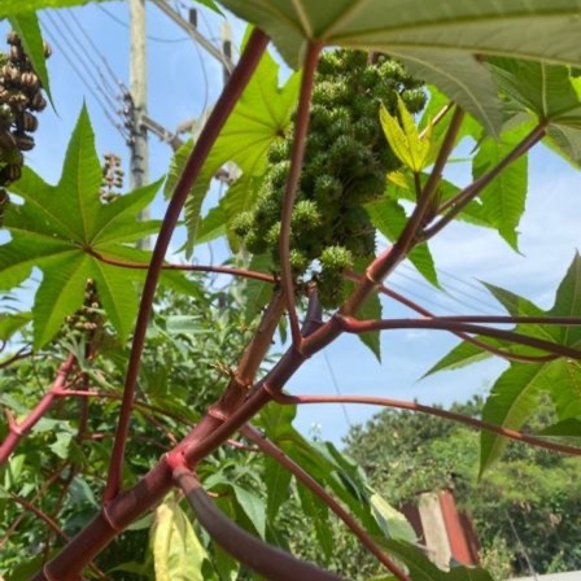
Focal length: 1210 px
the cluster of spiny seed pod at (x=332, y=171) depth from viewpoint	0.680m
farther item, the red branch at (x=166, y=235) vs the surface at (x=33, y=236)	the surface at (x=33, y=236)
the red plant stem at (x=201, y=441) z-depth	0.656m
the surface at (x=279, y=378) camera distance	0.651m
